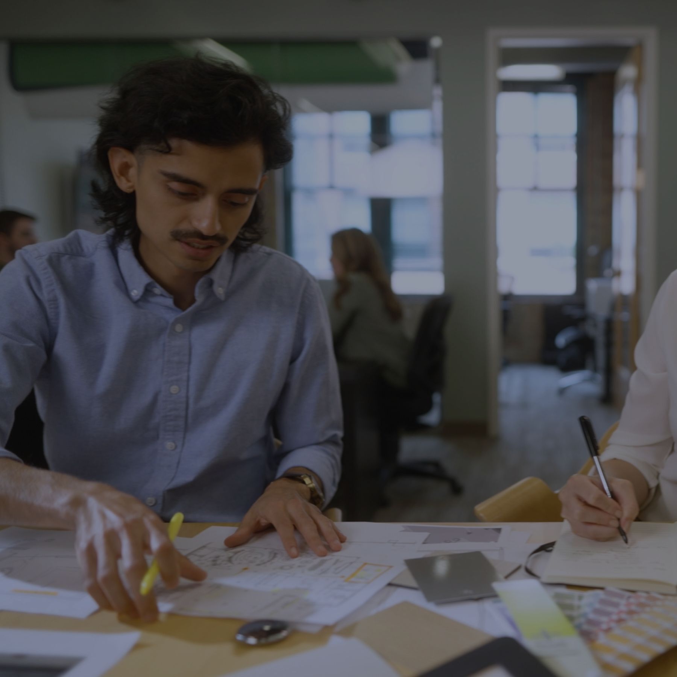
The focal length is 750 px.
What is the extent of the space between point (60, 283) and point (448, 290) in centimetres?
345

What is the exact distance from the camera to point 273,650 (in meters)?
0.73

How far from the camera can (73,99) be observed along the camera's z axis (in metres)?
4.61

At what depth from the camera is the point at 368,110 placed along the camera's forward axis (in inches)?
180

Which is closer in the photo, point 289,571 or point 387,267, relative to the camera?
point 289,571

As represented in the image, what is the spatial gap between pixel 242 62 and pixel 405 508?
279 cm

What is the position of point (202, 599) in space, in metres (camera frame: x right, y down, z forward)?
(-0.15, 0.29, 0.84)

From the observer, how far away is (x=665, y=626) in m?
0.74

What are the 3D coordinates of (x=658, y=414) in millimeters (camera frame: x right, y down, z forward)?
(545, 130, 1275)

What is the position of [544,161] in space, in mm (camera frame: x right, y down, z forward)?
(2252, -1939, 8211)

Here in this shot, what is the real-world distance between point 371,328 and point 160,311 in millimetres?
2462

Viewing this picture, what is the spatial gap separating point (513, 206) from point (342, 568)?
25.6 ft

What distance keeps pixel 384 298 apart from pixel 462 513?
3.71 feet

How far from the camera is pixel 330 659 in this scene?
70 cm

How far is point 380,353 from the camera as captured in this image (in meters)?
3.64

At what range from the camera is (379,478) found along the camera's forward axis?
11.5 feet

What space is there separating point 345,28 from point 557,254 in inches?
183

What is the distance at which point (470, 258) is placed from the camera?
448cm

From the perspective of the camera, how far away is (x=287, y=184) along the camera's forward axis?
4.67 metres

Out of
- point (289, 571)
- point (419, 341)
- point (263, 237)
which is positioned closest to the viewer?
point (289, 571)

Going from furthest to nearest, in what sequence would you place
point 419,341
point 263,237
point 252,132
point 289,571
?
point 419,341
point 263,237
point 252,132
point 289,571

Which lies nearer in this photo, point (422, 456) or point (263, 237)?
point (263, 237)
